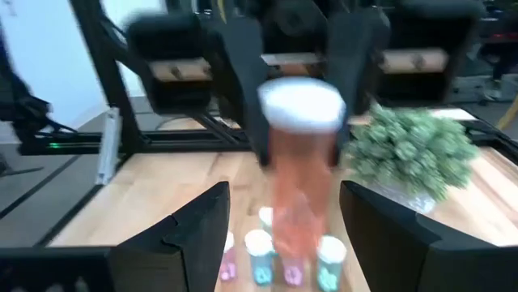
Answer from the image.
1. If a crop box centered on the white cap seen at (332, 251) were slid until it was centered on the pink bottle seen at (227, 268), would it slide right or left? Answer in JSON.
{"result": "left"}
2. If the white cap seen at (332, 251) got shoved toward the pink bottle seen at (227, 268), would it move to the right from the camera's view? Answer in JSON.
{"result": "no"}
